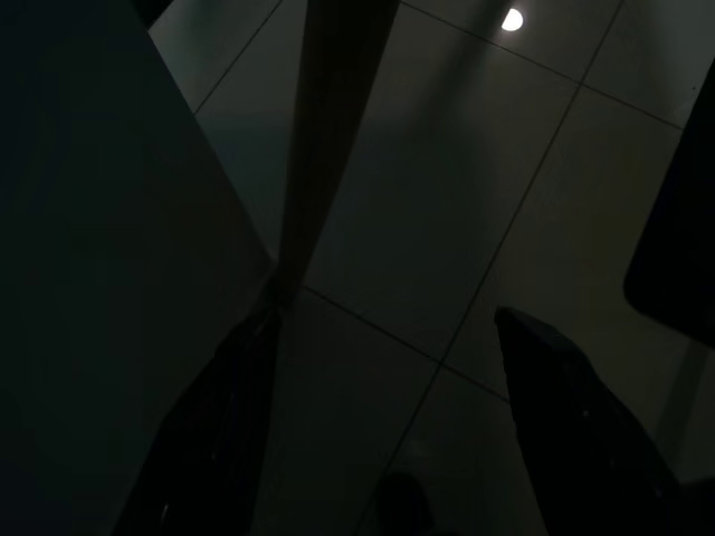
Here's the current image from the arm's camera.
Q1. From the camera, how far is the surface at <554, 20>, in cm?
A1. 85.7 cm

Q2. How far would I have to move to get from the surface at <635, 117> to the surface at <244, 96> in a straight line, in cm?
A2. 72.8 cm

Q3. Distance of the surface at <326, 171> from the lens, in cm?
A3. 36.0 cm

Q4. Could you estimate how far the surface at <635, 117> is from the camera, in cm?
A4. 82.0 cm

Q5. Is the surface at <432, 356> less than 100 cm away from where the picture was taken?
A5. yes

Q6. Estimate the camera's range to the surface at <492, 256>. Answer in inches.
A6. 29.6 in

